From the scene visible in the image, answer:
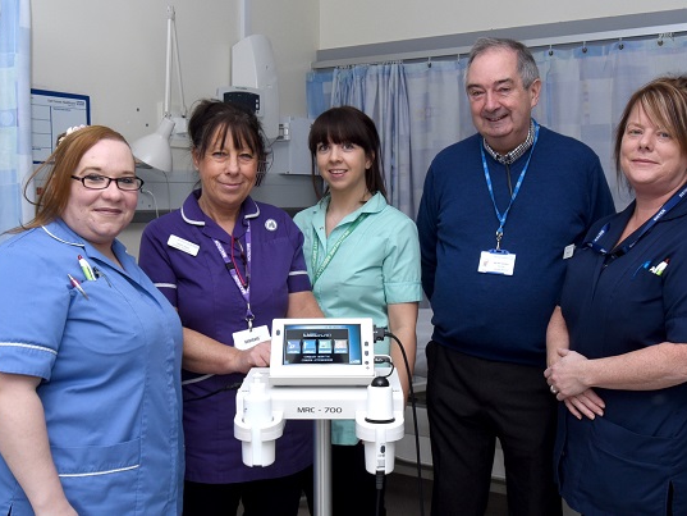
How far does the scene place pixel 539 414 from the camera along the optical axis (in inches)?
70.5

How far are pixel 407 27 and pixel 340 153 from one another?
6.99 ft

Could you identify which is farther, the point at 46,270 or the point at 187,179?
the point at 187,179

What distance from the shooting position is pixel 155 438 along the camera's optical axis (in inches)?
54.1

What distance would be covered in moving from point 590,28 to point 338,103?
1307mm

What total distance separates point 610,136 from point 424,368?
135cm

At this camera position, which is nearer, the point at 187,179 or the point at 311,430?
the point at 311,430

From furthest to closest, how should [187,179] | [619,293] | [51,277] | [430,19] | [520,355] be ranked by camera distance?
[430,19]
[187,179]
[520,355]
[619,293]
[51,277]

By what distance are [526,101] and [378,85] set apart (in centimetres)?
197

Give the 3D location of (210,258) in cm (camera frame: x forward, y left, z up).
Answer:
(167, 31, 0)

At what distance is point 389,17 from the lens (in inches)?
150

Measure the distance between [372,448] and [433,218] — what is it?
3.29 ft

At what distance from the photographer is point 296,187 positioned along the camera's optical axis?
342 centimetres

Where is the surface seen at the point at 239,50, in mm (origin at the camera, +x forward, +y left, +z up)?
(3154, 456, 913)

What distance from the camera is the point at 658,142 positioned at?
58.5 inches

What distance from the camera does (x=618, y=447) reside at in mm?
1505

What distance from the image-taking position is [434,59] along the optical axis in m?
3.66

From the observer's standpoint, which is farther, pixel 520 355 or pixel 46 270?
pixel 520 355

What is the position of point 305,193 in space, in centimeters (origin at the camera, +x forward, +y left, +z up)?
(349, 19, 31)

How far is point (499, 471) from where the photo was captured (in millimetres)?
2830

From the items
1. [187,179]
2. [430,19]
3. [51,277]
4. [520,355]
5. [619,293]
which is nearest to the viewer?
[51,277]

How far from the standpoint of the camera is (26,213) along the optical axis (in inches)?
77.5

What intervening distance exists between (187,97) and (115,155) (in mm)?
1687
